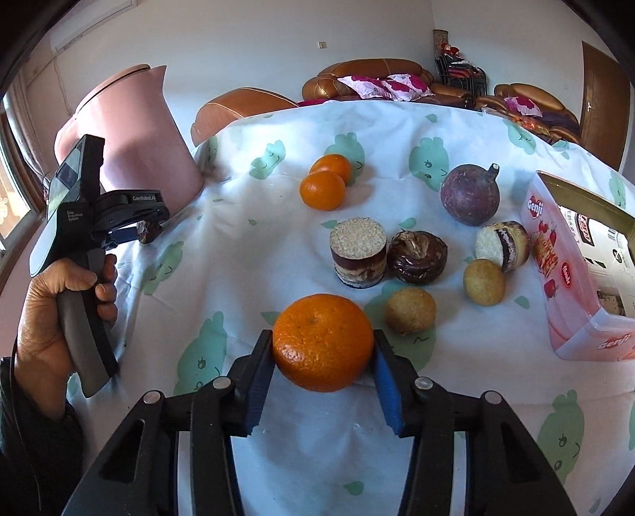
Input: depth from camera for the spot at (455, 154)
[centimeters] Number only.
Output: 19.9
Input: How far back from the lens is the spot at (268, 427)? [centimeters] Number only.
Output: 10.0
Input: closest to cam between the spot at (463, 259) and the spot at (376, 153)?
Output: spot at (463, 259)
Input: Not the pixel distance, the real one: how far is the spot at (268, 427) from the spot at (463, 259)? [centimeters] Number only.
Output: 15.7
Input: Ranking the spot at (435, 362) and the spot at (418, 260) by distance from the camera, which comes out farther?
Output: spot at (418, 260)
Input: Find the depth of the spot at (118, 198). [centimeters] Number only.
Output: 12.6
